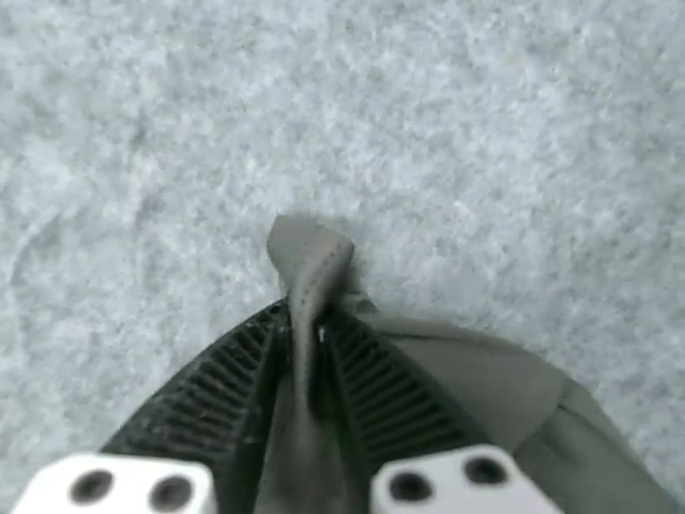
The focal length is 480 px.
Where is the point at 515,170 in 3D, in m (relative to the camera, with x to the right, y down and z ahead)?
(0.042, -0.019, 0.115)

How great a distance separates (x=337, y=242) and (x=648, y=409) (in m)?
0.092

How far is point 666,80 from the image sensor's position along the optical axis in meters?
0.111

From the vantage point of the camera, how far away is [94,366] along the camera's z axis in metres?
0.127

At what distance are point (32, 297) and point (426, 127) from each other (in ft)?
0.349

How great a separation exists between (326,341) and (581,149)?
7.4 cm

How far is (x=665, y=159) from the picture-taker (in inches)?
4.49

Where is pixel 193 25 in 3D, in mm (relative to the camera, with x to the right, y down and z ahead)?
(-32, -51, 111)

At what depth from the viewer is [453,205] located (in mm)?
117

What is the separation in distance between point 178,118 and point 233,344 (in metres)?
0.054

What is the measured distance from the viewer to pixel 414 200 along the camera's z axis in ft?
0.383

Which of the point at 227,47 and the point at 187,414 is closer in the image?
the point at 187,414

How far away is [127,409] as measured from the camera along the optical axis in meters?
0.129

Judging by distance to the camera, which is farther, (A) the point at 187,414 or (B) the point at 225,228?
(B) the point at 225,228

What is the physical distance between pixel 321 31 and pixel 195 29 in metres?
0.029

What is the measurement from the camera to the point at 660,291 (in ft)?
0.393

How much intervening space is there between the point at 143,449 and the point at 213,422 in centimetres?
1.2

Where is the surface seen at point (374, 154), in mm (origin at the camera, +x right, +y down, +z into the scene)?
(9, -23, 115)

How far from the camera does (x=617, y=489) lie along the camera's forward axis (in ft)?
0.393

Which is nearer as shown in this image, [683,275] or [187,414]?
[187,414]

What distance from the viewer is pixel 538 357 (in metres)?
0.119
